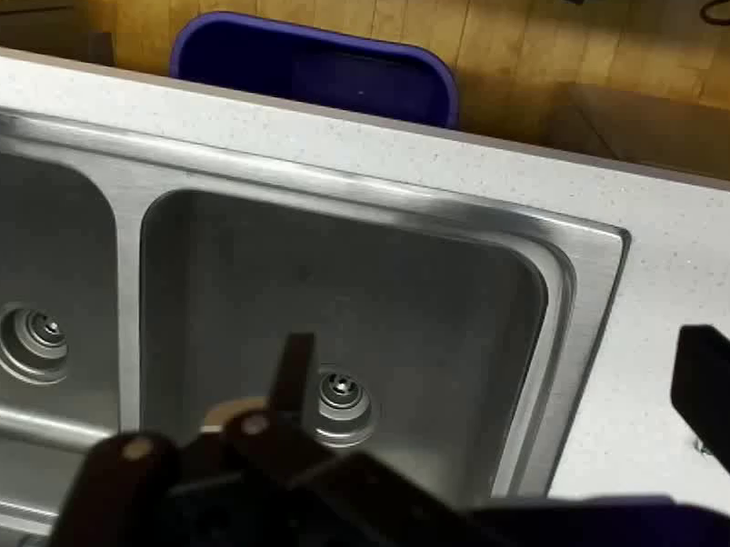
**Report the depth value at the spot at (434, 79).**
884mm

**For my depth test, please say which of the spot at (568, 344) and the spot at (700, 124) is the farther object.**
the spot at (700, 124)

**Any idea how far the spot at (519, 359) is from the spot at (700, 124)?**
729mm

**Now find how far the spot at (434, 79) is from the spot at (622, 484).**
549mm

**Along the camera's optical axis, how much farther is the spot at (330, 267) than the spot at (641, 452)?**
116mm

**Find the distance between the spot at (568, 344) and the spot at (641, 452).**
131mm

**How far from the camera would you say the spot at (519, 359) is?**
609mm

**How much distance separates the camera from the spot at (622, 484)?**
614mm

